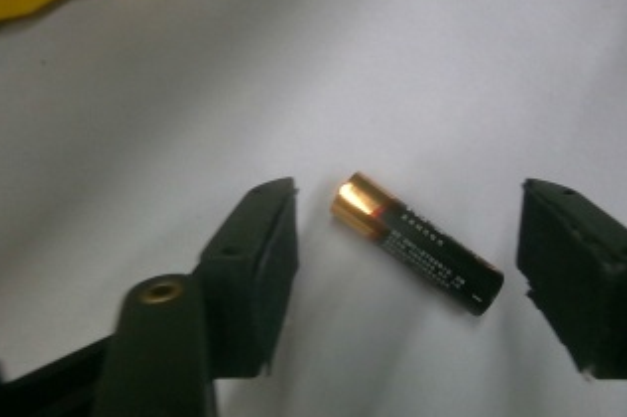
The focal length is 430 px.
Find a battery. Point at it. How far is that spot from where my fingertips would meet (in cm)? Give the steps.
Where the fingertips would meet: at (401, 213), depth ≈ 11.4 cm
Battery: at (372, 211), depth ≈ 11.6 cm
Ahead = object depth - fingertip depth = 11.6 - 11.4 = 0.2 cm
Right of the fingertips ≈ -0.8 cm
Down from the fingertips ≈ 0.0 cm
Total distance = √(ahead² + right² + down²) = √(0.2² + (-0.8)² + 0.0²) = 0.8 cm
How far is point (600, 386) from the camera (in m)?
0.120
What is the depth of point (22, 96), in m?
0.126
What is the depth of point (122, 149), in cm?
12.5
